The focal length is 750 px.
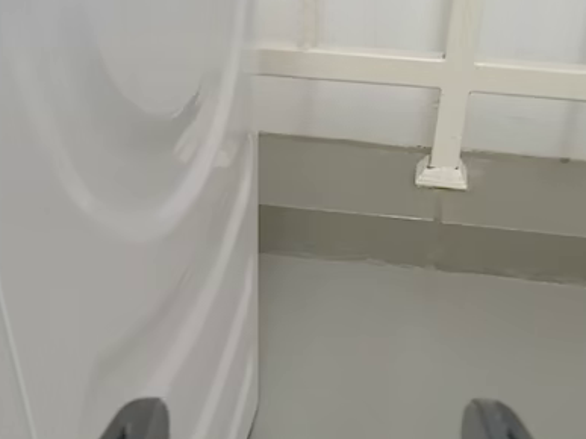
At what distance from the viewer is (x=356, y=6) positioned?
1210 millimetres

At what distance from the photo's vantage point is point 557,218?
1075mm

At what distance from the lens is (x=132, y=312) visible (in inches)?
14.22

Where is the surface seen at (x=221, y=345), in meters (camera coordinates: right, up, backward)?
(-0.058, -0.099, -0.580)

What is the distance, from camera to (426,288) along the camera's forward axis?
104.6 centimetres

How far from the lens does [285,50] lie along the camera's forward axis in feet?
3.78

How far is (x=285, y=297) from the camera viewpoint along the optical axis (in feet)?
3.32

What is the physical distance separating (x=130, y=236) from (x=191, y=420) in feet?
0.61

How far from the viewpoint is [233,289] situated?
0.61 m

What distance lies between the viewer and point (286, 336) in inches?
36.29

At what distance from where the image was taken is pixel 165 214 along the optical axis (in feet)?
1.32

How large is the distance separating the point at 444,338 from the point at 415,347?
43 millimetres

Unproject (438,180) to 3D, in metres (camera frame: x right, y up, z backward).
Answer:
(0.214, 0.055, -1.148)

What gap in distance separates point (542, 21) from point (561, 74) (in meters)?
0.15

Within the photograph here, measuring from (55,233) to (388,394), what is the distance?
60.8 centimetres

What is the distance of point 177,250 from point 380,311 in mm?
591

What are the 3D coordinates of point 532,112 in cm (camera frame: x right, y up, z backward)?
(38.3, 16.8, -125.9)
